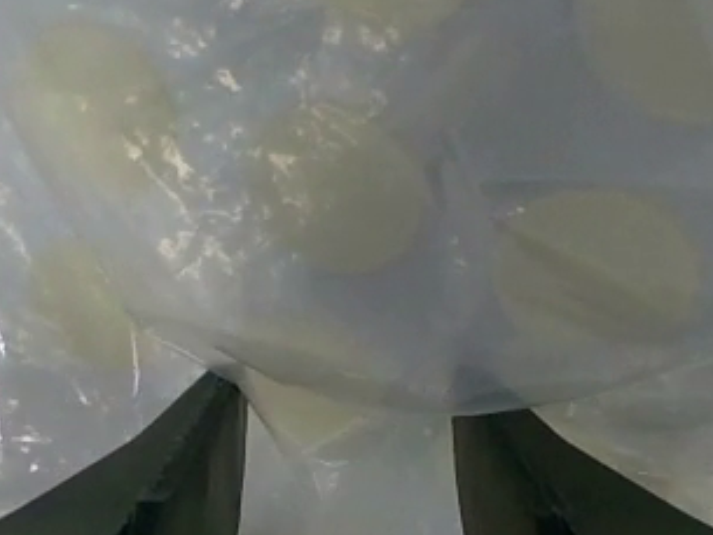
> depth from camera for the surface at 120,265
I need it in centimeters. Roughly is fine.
approx. 18 cm
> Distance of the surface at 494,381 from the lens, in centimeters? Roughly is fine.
approx. 16 cm
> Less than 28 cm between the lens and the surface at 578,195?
yes
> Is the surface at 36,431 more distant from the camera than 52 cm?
no
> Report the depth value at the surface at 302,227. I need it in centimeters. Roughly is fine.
approx. 16 cm
